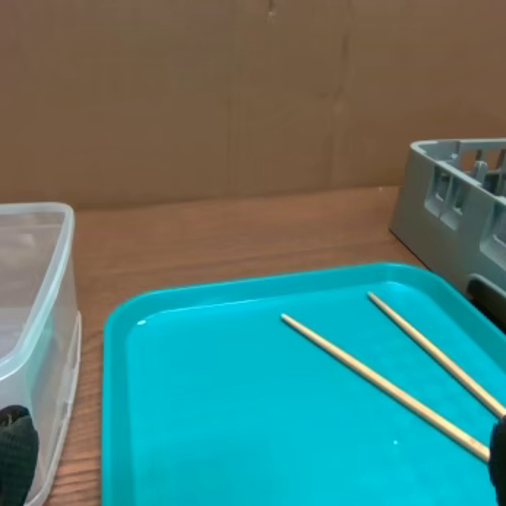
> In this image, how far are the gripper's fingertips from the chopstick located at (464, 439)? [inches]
About 9.9 inches.
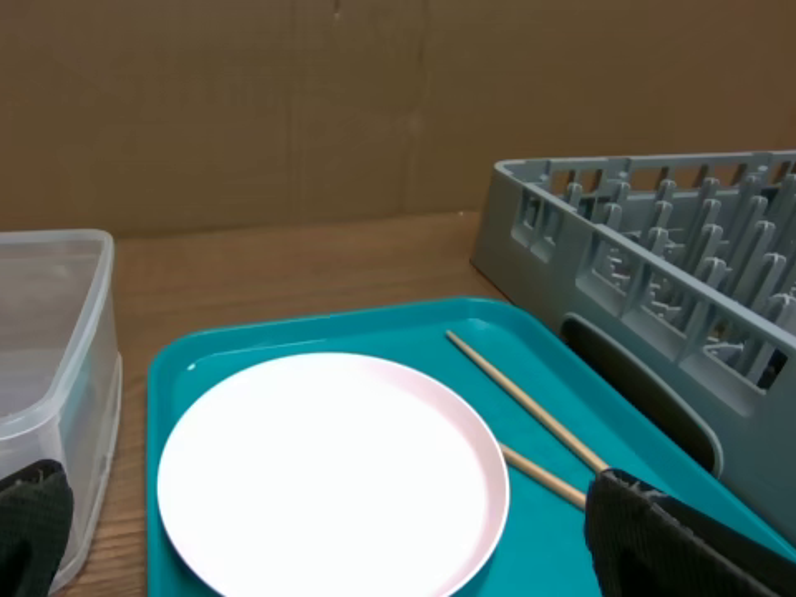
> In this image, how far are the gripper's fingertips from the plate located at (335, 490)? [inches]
About 8.4 inches.
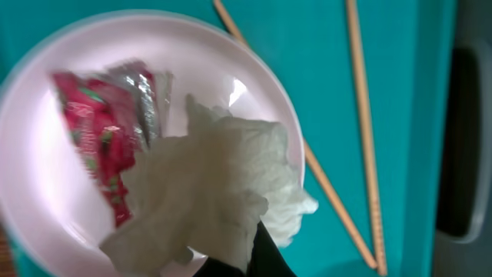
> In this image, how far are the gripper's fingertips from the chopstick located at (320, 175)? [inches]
About 4.3 inches.
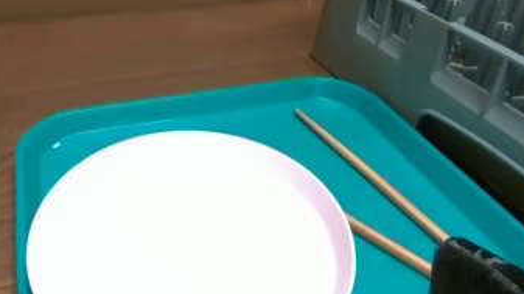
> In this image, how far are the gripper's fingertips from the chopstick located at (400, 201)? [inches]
About 11.5 inches.
